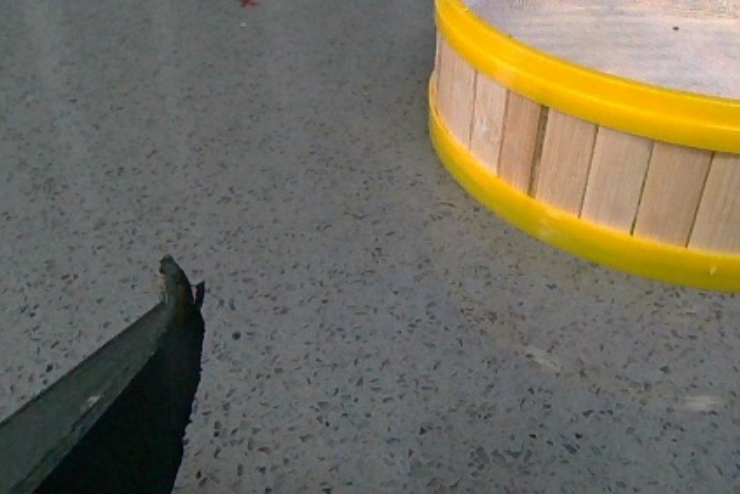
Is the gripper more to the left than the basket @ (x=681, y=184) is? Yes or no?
Yes.
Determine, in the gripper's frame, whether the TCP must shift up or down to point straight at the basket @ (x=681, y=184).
You'd move down.
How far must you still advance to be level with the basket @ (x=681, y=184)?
103 mm in the pointing direction.
